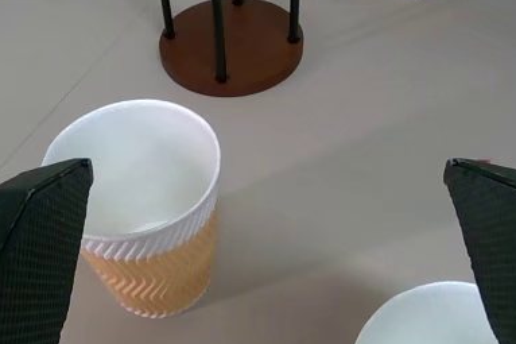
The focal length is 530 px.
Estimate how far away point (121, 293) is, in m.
0.231
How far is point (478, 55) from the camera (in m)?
0.361
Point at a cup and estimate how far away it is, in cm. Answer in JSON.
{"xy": [148, 242], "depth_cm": 19.3}
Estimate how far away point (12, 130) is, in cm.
35.9
